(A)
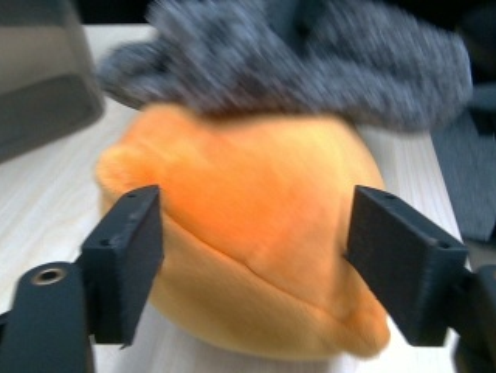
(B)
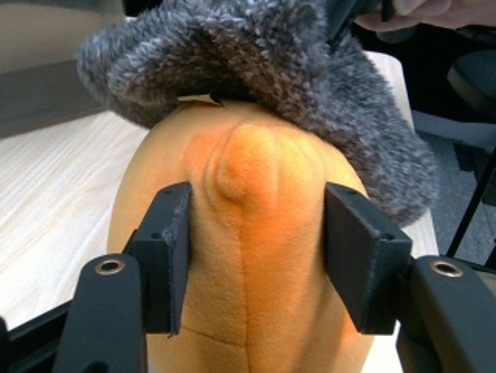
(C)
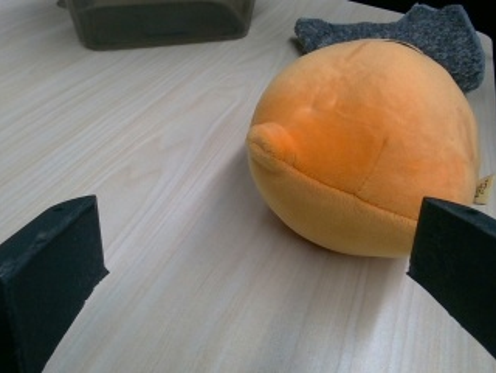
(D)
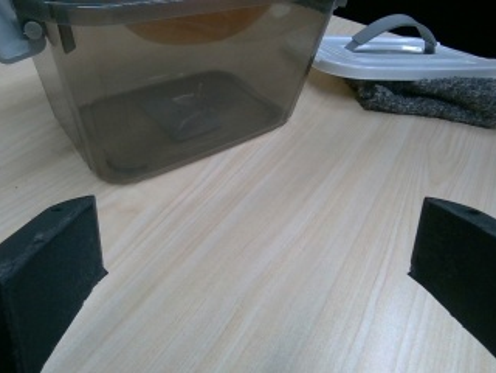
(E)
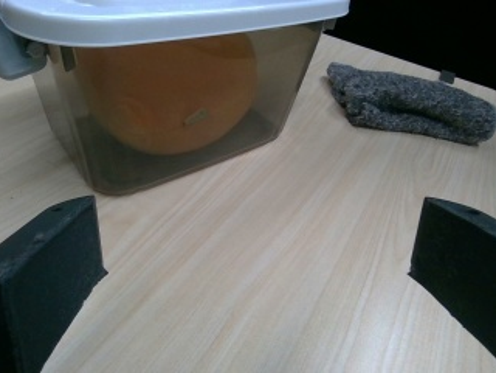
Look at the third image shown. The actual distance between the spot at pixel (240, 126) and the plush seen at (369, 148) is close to 15.6 centimeters.
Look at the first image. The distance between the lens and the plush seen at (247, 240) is 9.5 centimeters.
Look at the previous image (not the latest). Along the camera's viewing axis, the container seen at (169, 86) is 20.7 centimeters out.
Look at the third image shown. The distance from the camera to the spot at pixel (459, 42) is 34.0 centimeters.
